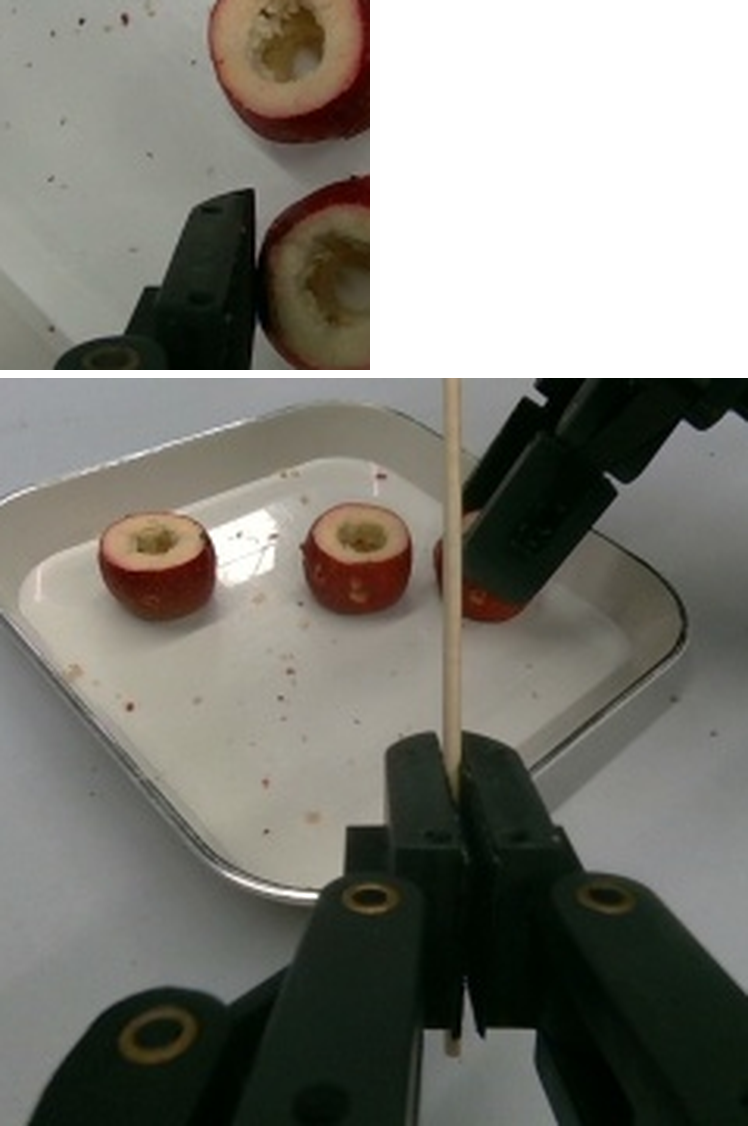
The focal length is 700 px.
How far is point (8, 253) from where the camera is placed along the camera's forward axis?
0.141 m

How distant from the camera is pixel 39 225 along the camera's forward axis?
0.139 meters

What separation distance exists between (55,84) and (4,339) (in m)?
0.050

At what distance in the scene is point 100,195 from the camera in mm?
135

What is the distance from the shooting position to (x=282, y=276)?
8.9 cm

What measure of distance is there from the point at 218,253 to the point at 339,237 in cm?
1.8

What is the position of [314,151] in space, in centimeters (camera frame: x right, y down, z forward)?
(2.3, -0.6, 12.0)

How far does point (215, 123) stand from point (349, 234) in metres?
0.047

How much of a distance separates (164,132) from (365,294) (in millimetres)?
56

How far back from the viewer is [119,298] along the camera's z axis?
0.131m

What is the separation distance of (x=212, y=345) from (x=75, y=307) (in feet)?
0.237

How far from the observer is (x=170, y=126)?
0.131 meters

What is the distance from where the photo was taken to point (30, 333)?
0.452 ft

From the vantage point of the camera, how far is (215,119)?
0.418 feet

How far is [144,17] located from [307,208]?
0.204 ft

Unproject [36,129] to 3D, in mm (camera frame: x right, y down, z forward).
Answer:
(-28, -11, 142)

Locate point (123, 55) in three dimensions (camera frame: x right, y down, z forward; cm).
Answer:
(-1.1, -2.5, 13.6)

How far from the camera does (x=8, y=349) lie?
0.136 metres
